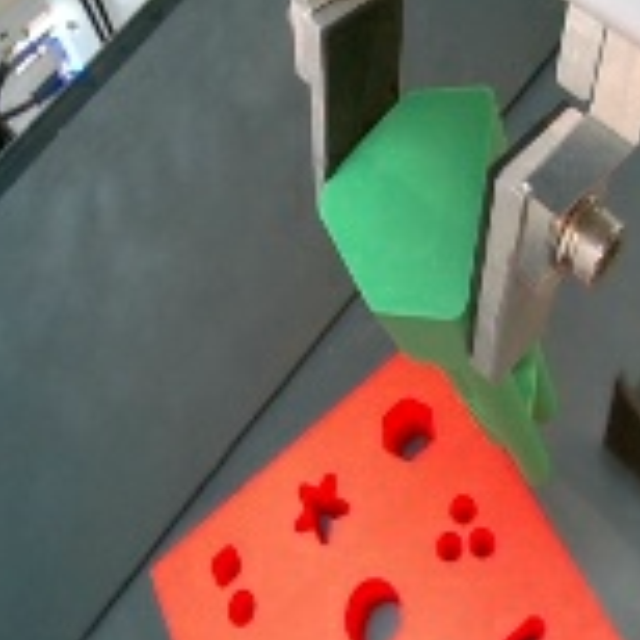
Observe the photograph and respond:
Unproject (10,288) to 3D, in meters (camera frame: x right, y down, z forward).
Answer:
(-0.210, -0.015, 0.467)

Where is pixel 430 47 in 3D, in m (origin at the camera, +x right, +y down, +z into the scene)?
(0.092, -0.168, 0.544)

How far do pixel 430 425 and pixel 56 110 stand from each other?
32.3cm

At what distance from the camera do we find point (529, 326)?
0.128 metres

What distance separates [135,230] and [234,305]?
0.082 meters

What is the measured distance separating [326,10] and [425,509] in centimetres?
31.2

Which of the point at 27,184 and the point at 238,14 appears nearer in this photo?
the point at 27,184

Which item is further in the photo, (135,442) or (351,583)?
(135,442)

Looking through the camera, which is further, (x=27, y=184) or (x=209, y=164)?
(x=209, y=164)

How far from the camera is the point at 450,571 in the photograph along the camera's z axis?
1.271 feet

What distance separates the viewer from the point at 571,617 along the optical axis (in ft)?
1.169

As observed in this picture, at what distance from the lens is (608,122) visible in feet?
0.323

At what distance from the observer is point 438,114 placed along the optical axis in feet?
0.477

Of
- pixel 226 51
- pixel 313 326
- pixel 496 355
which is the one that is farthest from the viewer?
pixel 313 326

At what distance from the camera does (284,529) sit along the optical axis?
43.0 centimetres

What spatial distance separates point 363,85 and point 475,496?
0.299 m

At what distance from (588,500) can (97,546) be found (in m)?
0.356

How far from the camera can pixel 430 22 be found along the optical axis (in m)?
0.543

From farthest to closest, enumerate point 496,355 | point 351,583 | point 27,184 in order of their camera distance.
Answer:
point 27,184
point 351,583
point 496,355

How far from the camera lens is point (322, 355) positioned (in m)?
0.534

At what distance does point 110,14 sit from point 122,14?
11 millimetres

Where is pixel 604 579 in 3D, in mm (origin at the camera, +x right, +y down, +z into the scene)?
(188, 128, 404)

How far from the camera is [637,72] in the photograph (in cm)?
9.3
